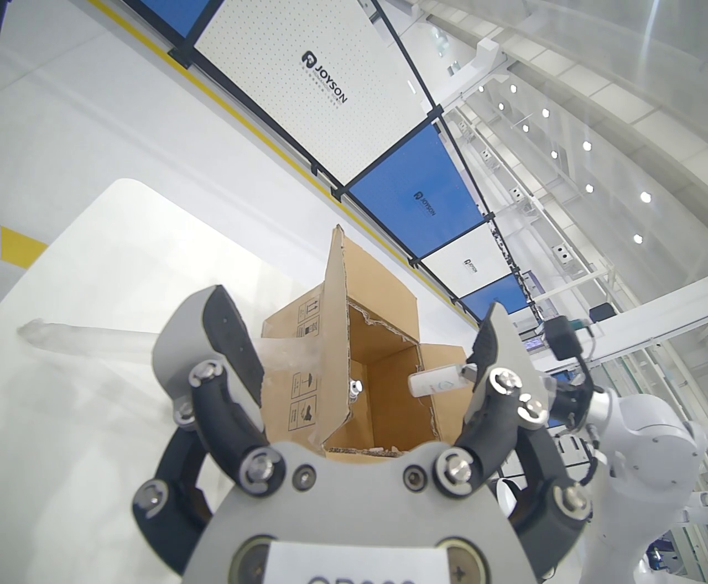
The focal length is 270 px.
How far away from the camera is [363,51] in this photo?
5.666ft

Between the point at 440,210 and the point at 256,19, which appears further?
the point at 440,210

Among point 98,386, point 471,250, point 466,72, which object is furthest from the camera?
point 466,72

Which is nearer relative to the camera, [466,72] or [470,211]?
[470,211]

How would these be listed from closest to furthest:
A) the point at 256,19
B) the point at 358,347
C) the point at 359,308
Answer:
the point at 359,308
the point at 358,347
the point at 256,19

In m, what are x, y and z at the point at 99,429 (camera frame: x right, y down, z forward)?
(-0.272, 0.144, 0.256)

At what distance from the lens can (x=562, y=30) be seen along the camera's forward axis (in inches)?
156.24

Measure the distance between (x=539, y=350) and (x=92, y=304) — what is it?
6.56 meters

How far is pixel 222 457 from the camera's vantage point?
6.3 centimetres

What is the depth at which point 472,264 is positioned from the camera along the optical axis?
362.1 cm

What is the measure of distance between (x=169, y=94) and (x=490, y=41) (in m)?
6.42

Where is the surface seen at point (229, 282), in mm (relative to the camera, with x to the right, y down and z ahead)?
(-233, -17, 471)

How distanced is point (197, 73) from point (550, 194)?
22.668 ft

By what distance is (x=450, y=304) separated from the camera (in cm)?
415.2

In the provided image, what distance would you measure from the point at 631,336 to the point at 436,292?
12.338ft

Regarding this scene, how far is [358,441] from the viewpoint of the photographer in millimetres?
537

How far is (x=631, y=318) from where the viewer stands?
4.38 meters

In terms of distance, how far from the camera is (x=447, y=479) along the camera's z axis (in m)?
0.06

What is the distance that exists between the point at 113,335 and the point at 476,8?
8.25 m

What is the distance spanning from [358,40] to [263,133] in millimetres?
936

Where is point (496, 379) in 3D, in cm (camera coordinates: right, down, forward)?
(4.4, 2.8, 8.3)

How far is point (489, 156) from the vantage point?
5.81 metres

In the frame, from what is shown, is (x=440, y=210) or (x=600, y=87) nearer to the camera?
(x=440, y=210)
